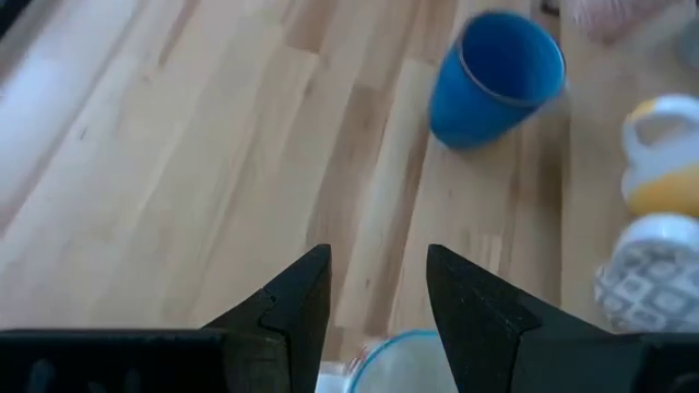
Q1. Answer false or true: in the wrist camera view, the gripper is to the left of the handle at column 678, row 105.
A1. True

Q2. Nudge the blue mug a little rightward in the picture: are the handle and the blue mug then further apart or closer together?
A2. Closer together

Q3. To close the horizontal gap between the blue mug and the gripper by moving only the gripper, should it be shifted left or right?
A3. Right

